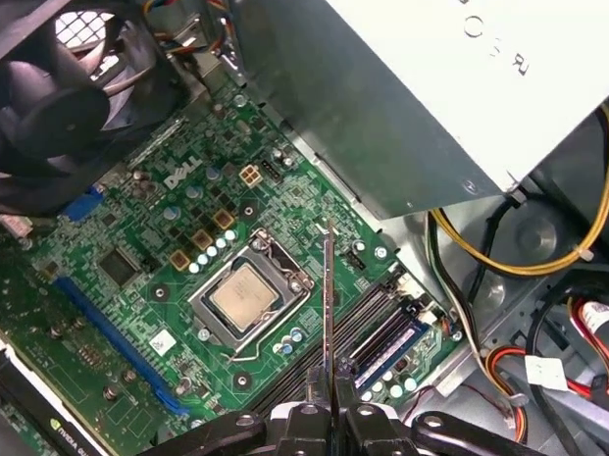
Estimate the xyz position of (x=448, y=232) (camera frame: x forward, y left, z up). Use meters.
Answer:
(0.227, -0.084, -0.003)

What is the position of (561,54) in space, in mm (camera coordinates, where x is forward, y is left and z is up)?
(111, -74, 50)

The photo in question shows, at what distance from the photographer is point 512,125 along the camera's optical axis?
0.359 ft

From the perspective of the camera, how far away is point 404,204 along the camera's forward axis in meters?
0.19

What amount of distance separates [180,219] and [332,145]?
106 millimetres

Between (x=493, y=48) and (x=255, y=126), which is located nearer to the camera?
(x=493, y=48)

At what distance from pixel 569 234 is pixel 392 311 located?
0.14 meters

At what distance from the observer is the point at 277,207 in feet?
0.81

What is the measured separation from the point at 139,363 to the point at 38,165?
12.9 centimetres

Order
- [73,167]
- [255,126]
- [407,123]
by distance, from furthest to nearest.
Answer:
[255,126] > [73,167] > [407,123]

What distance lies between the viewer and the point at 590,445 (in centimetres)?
20.8

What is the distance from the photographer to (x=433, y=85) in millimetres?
109

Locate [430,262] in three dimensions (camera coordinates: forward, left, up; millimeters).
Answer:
(245, -79, -22)

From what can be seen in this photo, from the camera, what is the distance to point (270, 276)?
241 mm

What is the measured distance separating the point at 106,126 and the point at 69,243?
0.10m

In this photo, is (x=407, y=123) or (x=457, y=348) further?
(x=457, y=348)

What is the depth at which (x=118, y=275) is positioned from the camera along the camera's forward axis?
239 mm

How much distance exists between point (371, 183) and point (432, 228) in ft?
0.19

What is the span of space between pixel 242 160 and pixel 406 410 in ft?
0.63

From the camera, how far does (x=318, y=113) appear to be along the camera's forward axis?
192mm

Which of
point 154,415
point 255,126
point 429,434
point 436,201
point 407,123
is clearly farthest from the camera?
point 255,126

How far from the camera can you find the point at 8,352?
0.17 metres

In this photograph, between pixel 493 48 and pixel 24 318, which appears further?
pixel 24 318
